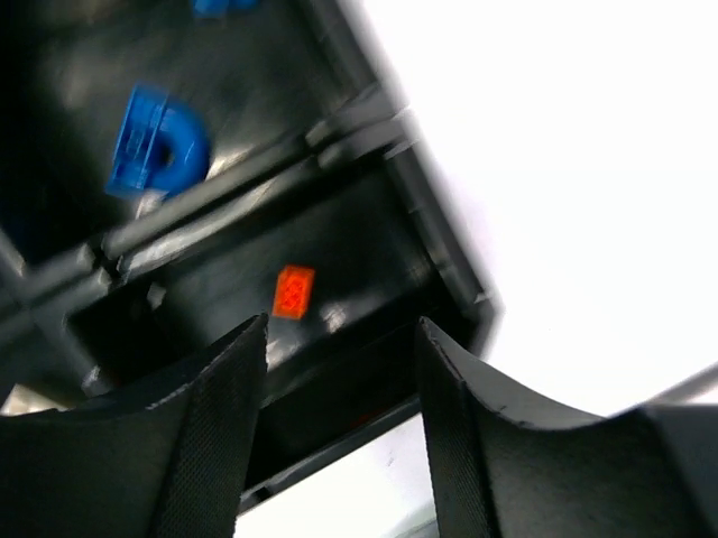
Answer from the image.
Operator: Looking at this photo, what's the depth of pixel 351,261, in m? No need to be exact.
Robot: 0.26 meters
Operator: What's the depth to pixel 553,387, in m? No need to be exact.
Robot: 0.29 meters
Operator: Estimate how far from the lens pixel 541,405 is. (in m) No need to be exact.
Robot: 0.08 meters
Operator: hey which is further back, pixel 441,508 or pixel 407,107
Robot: Pixel 407,107
